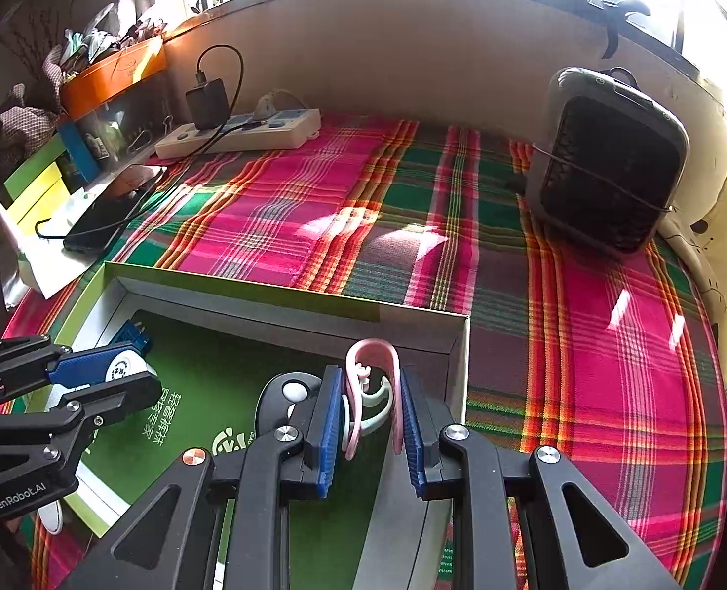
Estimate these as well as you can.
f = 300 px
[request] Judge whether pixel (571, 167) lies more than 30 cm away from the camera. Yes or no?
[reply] No
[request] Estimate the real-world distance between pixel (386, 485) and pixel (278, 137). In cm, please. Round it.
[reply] Around 33 cm.
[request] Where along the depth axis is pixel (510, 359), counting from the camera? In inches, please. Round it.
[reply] It's 6 in away.
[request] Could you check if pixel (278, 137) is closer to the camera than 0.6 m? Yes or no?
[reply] Yes
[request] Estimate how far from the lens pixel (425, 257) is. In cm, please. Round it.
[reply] 19 cm or so.
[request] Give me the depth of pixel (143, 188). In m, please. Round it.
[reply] I'd say 0.28 m.
